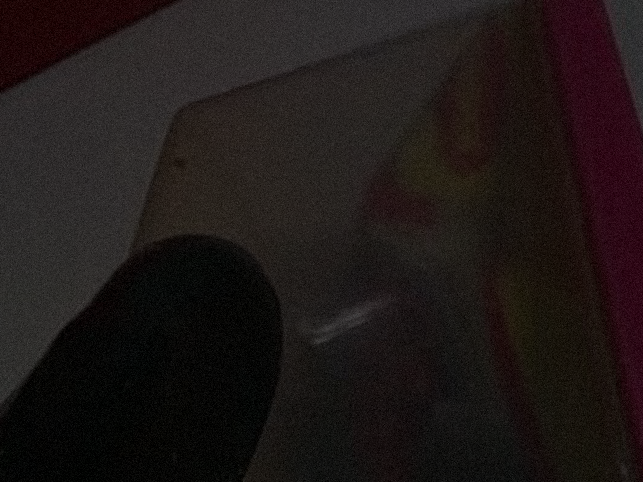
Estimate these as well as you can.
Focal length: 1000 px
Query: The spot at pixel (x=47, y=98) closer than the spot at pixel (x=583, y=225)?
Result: No.
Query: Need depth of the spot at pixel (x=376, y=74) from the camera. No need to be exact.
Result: 9 in.
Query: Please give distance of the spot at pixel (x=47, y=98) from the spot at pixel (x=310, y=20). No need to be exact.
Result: 3 in.
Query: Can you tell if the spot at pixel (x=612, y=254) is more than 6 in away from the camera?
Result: No.
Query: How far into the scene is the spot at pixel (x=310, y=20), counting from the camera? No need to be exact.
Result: 12 in.
